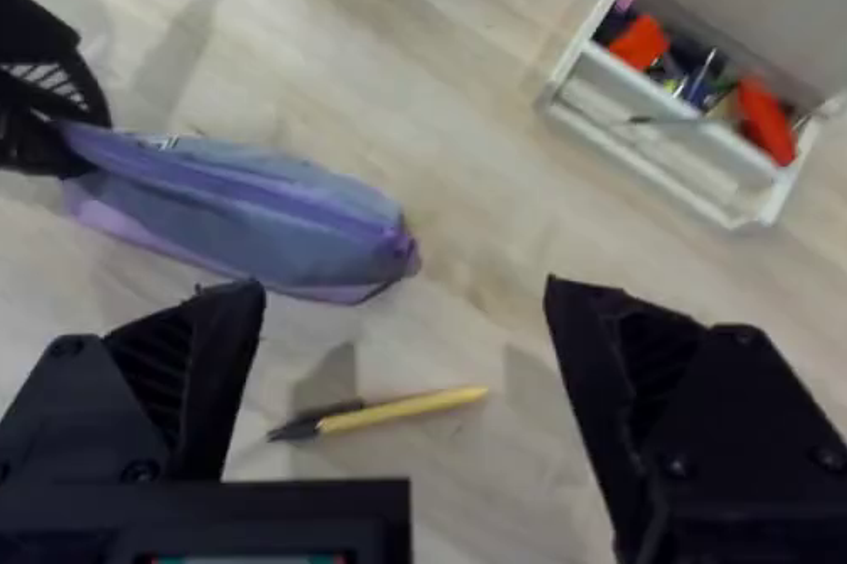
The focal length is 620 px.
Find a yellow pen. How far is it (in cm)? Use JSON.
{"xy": [351, 415], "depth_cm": 39.6}
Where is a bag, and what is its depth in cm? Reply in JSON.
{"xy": [238, 209], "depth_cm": 33.2}
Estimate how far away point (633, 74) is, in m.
0.431
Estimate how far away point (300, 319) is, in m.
0.415
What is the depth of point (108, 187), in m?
0.371
